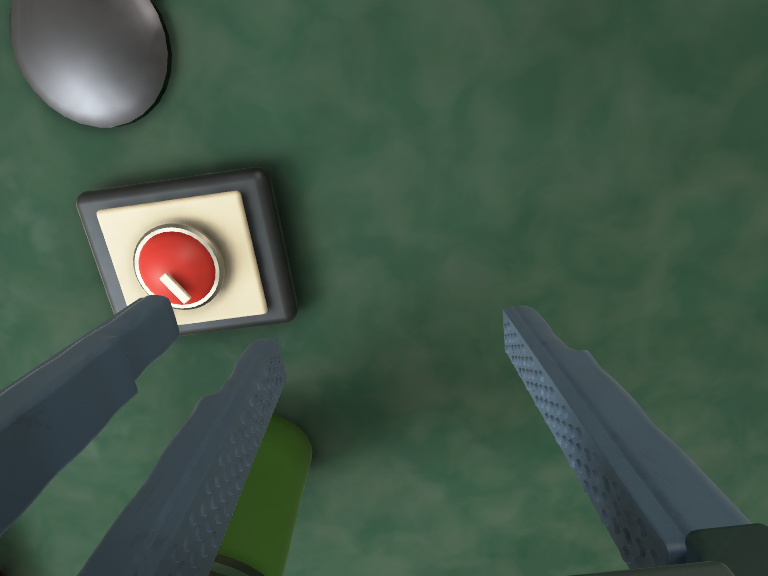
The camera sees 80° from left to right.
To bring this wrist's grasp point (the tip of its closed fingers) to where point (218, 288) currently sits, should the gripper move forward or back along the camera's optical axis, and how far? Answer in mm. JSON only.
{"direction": "forward", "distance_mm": 132}

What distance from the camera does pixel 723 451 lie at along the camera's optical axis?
0.384 meters

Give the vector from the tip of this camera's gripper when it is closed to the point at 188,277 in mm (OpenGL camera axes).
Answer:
(-124, 27, -115)

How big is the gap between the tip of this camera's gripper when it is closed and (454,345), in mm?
194

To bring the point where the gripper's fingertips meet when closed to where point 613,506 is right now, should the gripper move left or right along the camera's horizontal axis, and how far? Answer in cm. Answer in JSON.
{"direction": "right", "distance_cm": 4.0}

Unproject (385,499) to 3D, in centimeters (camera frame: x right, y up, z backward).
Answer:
(0.1, -18.5, -40.0)

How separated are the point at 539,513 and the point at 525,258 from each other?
0.775ft

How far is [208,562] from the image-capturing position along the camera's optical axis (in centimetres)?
9.4

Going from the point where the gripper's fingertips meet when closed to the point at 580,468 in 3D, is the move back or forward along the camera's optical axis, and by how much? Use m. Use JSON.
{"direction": "back", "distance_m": 0.066}

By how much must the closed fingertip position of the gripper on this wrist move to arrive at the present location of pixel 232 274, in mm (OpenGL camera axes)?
(-104, 29, -138)

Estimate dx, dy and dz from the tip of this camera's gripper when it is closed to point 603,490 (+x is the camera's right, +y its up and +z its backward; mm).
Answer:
(40, -20, 77)

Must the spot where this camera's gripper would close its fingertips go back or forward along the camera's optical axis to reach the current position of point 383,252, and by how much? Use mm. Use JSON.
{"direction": "forward", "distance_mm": 163}

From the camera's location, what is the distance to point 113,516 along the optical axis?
40.5 centimetres

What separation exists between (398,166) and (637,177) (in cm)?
16.4

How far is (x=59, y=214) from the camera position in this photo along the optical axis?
0.320m

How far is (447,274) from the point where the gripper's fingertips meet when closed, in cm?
17.6

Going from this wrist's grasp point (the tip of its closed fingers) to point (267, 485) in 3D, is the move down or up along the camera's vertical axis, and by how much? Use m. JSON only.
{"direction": "down", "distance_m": 0.112}

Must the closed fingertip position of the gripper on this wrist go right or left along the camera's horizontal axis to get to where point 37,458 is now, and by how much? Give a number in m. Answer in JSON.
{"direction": "left", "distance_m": 0.074}

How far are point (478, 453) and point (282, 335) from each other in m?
0.191

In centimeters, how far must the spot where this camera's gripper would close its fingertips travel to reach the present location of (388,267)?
17.0
